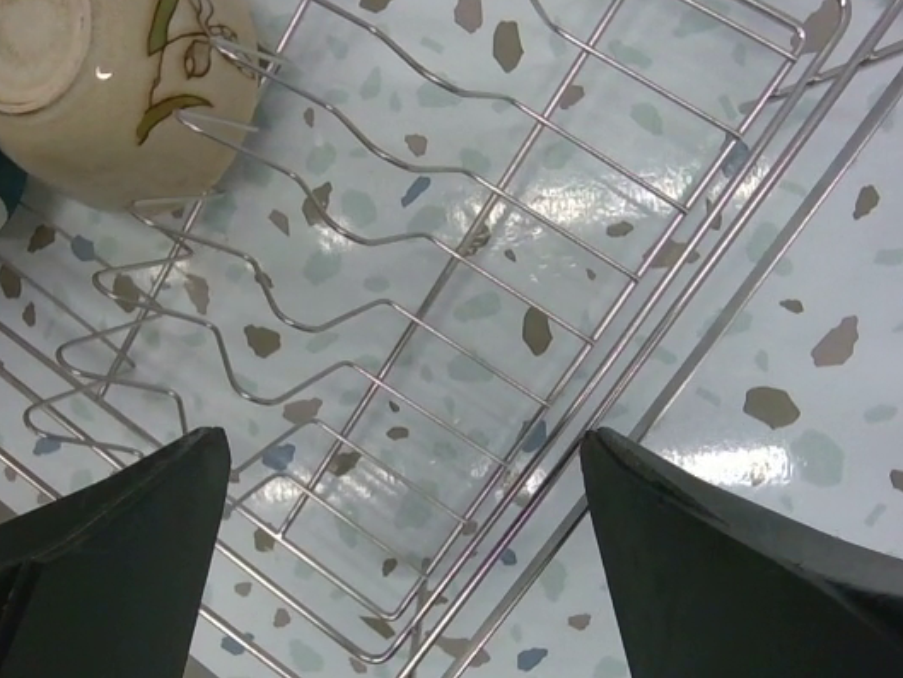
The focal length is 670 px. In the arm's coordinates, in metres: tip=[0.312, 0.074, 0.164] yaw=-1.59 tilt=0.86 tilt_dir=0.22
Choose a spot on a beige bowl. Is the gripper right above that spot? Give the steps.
Beige bowl: pixel (81, 38)
Where the gripper would land: (496, 387)
Error right in the image ≈ -0.126 m
Error up in the image ≈ 0.123 m
Image right, in the arm's axes = (cos(yaw), sin(yaw)) = (cos(-1.59), sin(-1.59)) = (-0.019, -1.000)
Image up, in the arm's axes = (-sin(yaw), cos(yaw)) = (1.000, -0.019)
Move = error right × image right + error up × image up = -0.126 × (-0.019, -1.000) + 0.123 × (1.000, -0.019) = (0.125, 0.124) m
Goal = tip + move = (0.312, 0.074) + (0.125, 0.124) = (0.437, 0.198) m
Distance to move = √(0.125² + 0.124²) = 0.176 m
Lined up (within 0.02 m)? 0.176 ≥ 0.02, so no
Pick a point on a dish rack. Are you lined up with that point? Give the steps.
Dish rack: pixel (509, 157)
Where the gripper would land: (496, 387)
Error right in the image ≈ 0.006 m
Error up in the image ≈ 0.098 m
Image right, in the arm's axes = (cos(yaw), sin(yaw)) = (cos(-1.59), sin(-1.59)) = (-0.019, -1.000)
Image up, in the arm's axes = (-sin(yaw), cos(yaw)) = (1.000, -0.019)
Move = error right × image right + error up × image up = 0.006 × (-0.019, -1.000) + 0.098 × (1.000, -0.019) = (0.098, -0.008) m
Goal = tip + move = (0.312, 0.074) + (0.098, -0.008) = (0.410, 0.066) m
Distance to move = √(0.098² + (-0.008)²) = 0.098 m
Lined up (within 0.02 m)? 0.098 ≥ 0.02, so no
